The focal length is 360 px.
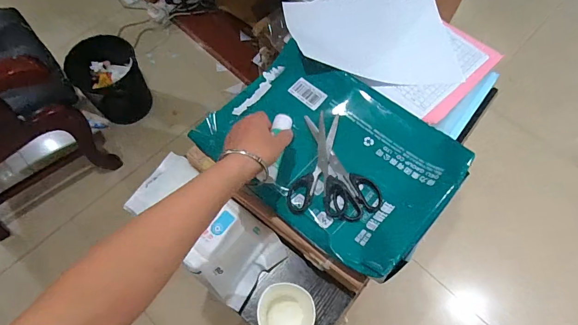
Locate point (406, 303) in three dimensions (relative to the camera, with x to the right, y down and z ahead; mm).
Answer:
(452, 544, 1382)

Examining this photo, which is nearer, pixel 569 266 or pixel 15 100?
pixel 15 100

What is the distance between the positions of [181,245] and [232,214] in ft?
0.681

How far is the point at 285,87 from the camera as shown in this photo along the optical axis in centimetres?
59.0

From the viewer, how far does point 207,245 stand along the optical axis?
0.518 m

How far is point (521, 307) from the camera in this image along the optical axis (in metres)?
1.478

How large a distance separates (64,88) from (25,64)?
0.223 meters

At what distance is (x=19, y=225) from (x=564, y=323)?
7.738 ft

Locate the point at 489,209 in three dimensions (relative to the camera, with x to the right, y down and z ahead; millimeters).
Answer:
(948, 224, 1702)

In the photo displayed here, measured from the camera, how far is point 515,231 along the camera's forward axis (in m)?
1.659

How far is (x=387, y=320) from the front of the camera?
1355 millimetres

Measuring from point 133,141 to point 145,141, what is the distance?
2.68 inches

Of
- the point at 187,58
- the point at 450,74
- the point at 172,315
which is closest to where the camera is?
the point at 450,74

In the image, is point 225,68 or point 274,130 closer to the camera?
point 274,130

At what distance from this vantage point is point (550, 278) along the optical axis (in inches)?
59.72

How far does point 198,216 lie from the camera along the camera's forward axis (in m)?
0.339

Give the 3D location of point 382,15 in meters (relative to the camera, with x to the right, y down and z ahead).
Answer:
(0.180, -0.282, 0.687)

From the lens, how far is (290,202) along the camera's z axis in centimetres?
48.8

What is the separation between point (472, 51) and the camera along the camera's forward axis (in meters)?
0.668

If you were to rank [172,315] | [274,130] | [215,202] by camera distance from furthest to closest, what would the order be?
1. [172,315]
2. [274,130]
3. [215,202]

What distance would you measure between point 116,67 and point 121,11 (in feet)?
2.161

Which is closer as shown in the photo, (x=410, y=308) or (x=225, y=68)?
(x=410, y=308)

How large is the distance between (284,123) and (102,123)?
1579mm
